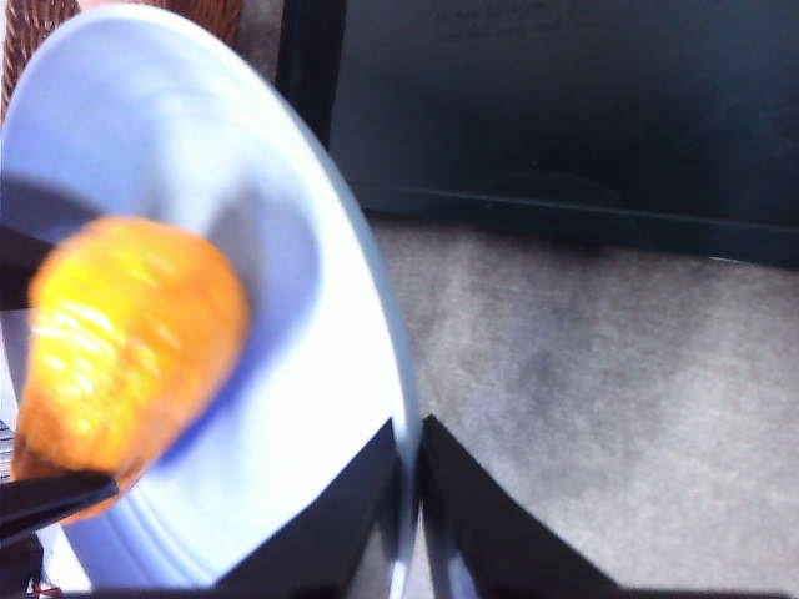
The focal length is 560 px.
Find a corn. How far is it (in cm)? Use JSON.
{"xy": [126, 350], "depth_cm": 12.5}
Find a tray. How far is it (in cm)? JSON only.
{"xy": [563, 112], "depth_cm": 18.3}
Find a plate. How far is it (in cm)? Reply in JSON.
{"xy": [323, 373], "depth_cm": 13.2}
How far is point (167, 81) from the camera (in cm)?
13.6
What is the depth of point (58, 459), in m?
0.133
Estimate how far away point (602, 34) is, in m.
0.175
